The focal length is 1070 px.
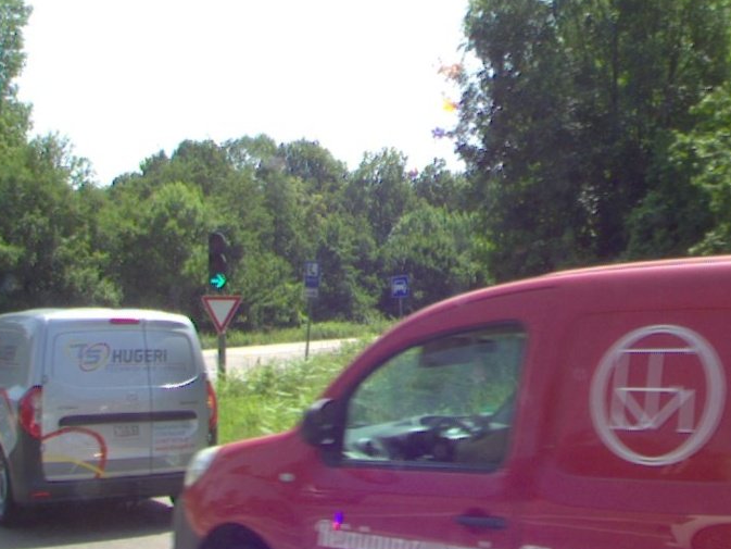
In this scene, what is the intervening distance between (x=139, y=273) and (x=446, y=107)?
159 feet

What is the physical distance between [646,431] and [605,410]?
0.58 feet

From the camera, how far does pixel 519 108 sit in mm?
17445

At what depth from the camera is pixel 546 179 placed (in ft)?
56.8

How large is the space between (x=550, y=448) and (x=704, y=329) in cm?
65

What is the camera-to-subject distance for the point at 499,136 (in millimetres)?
17730

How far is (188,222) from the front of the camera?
2520 inches

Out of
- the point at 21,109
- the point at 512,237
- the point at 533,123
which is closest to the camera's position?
the point at 512,237

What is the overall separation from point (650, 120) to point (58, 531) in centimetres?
1218

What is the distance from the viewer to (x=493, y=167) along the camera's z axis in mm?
18437

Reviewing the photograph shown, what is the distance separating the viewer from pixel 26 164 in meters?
57.8

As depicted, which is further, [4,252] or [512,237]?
[4,252]

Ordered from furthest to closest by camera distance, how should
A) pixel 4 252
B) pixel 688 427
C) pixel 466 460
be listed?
pixel 4 252
pixel 466 460
pixel 688 427

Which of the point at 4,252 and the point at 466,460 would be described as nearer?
the point at 466,460

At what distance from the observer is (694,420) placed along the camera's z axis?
10.9 ft

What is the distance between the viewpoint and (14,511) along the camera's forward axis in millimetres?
8503

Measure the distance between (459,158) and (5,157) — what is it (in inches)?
1719

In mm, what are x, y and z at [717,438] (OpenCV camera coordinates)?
(1087, 490, 3277)

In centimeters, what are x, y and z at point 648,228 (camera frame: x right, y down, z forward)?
(446, -68, 1682)

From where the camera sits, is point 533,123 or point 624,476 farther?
point 533,123

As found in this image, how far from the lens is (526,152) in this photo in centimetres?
1764

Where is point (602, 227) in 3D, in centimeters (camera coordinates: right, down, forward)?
(417, -78, 1888)

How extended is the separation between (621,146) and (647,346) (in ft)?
46.9
